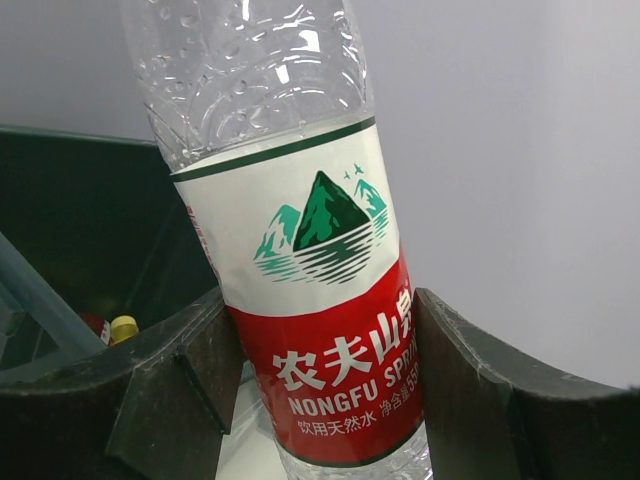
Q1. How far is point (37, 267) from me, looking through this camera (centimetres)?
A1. 41.9

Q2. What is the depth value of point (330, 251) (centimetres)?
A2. 10.9

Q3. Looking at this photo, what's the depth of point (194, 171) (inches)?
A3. 4.2

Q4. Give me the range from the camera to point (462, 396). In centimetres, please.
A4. 7.8

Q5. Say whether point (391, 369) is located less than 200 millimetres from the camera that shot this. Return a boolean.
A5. True

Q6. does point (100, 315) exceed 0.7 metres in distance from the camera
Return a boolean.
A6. False

